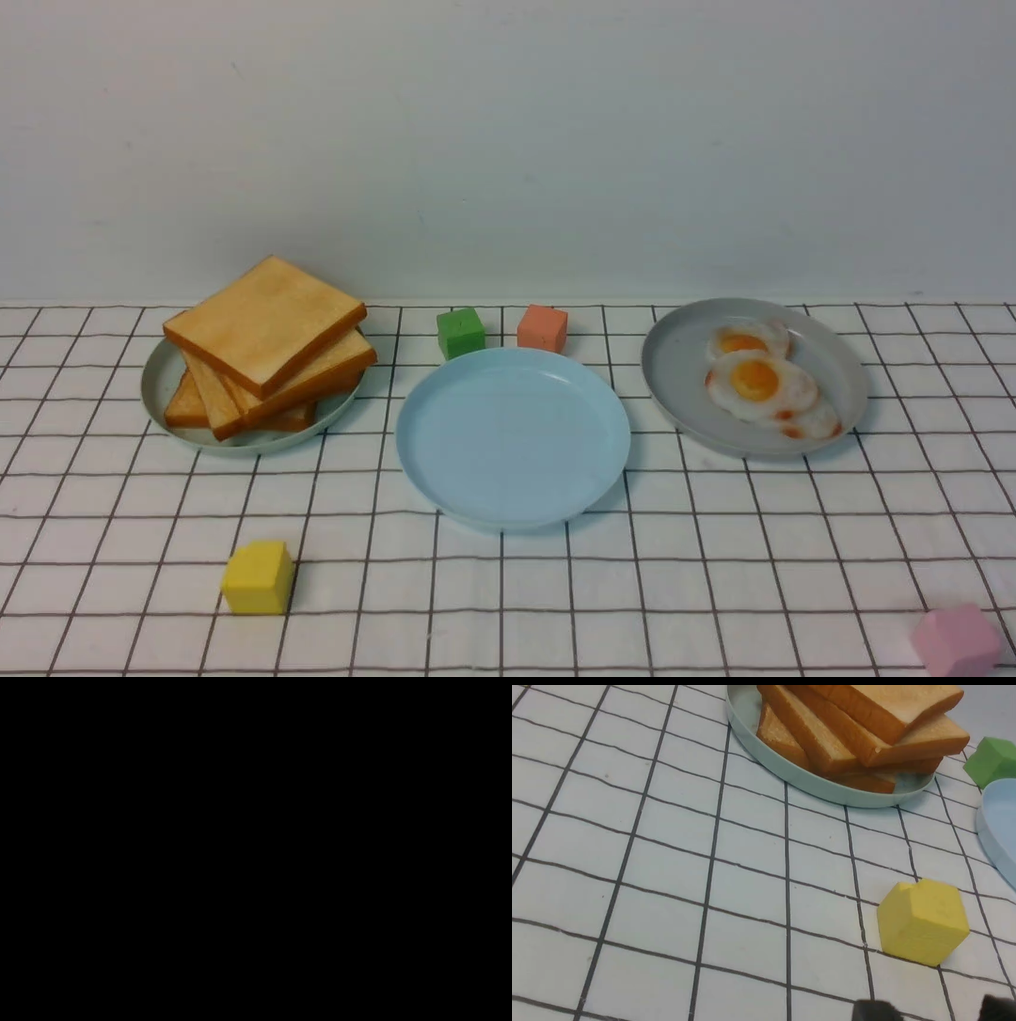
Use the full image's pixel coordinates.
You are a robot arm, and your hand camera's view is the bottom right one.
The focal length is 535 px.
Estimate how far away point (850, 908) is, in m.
0.324
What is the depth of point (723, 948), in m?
0.270
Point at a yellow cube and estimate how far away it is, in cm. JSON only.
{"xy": [921, 922], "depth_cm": 28.8}
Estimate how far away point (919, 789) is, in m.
0.416
